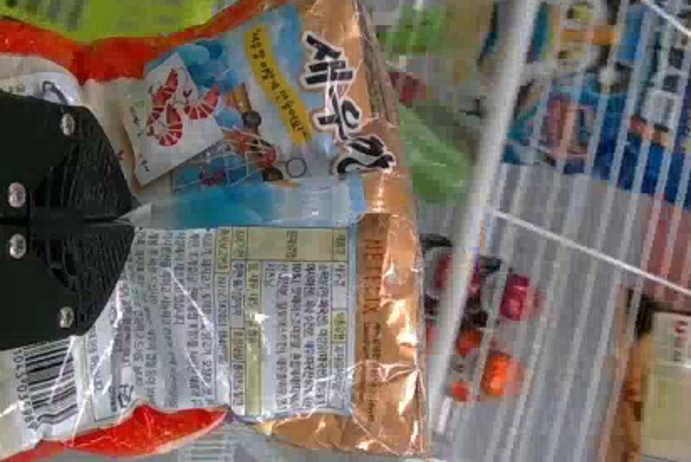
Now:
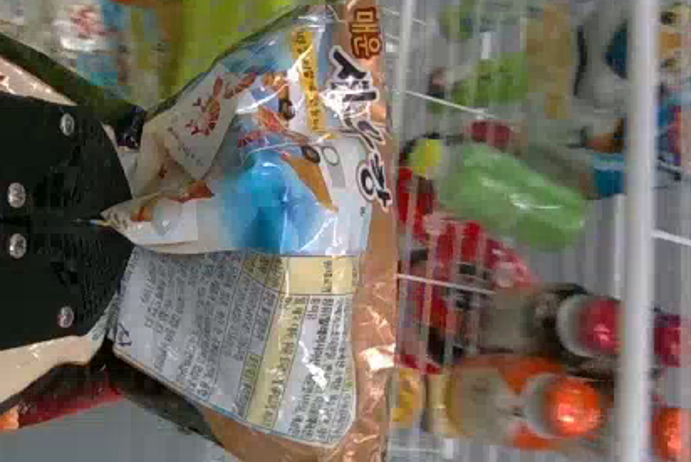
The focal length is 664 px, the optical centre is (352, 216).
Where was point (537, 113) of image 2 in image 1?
[444, 75]
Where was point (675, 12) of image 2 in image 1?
[576, 10]
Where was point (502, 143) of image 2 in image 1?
[409, 97]
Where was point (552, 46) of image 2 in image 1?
[466, 15]
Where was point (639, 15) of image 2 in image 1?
[520, 23]
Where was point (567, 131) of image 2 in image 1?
[466, 98]
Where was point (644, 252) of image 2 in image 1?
[480, 226]
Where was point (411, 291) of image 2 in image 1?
hidden
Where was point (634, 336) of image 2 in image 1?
[458, 292]
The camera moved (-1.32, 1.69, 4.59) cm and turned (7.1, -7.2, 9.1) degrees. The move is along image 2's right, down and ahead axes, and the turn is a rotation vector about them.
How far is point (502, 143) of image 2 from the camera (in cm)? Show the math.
Match in image 1: (409, 97)
Lens distortion: small
Without the rotation = (409, 97) rotated by (-7.1, 7.2, -9.1) degrees = (479, 165)
Parallax in x = 479 - 502 = -23 px
Pixels from centre = 479 - 352 = 127 px
Depth = (focal length · move right - pixels from centre · move ahead) / parallax = (664 · (-1.32) - 127 · 4.59) / (-23) = (-876.48 - 582.93) / (-23) = -1459.41 / (-23) = 63.5 cm
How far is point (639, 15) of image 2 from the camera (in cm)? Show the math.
Match in image 1: (520, 23)
Lens distortion: small
Without the rotation = (520, 23) rotated by (-7.1, 7.2, -9.1) degrees = (578, 73)
Parallax in x = 578 - 639 = -61 px
Pixels from centre = 578 - 352 = 226 px
Depth = (focal length · move right - pixels from centre · move ahead) / parallax = (664 · (-1.32) - 226 · 4.59) / (-61) = (-876.48 - 1037.34) / (-61) = -1913.82 / (-61) = 31.4 cm
